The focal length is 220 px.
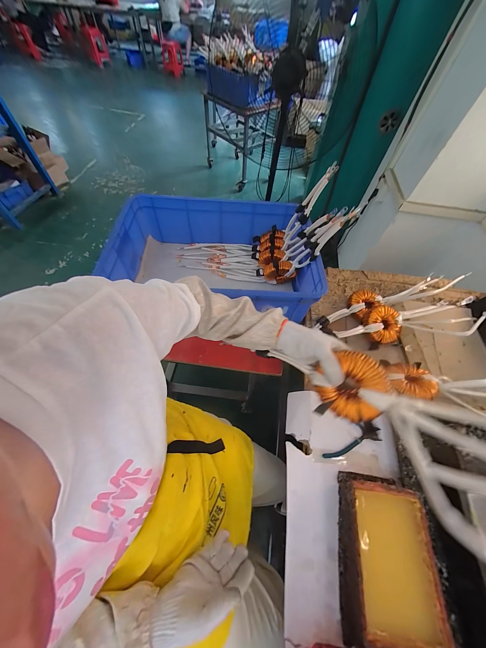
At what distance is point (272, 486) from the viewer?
1.882ft

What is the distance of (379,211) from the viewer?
4.328 ft

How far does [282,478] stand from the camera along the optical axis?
22.91 inches

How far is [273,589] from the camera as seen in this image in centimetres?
45.3

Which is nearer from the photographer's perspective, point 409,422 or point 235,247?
point 409,422

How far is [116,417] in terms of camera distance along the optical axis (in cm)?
20.3

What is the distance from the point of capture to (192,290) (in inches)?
15.29

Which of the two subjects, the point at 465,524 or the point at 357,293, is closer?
the point at 465,524

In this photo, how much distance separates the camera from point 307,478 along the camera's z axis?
1.521 ft

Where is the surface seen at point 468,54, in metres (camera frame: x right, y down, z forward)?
(0.877, -1.050, 0.862)

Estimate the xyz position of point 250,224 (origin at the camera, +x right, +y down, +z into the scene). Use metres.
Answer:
(0.028, -0.386, 0.859)

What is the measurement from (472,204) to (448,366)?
88.1cm

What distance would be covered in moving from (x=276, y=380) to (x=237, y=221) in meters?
0.94

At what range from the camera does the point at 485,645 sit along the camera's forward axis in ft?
1.08

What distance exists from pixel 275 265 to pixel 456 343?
617 mm

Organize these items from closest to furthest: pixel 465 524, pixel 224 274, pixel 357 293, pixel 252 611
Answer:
pixel 465 524, pixel 252 611, pixel 357 293, pixel 224 274

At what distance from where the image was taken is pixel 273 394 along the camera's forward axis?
1.33m

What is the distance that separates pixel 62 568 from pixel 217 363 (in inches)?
19.66

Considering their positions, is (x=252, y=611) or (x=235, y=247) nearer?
(x=252, y=611)

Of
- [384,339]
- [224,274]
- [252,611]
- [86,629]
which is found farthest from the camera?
[224,274]

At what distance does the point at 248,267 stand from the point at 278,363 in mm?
405

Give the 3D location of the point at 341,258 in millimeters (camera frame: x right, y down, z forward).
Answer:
(757, -504, 1701)

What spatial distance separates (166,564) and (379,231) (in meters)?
1.76
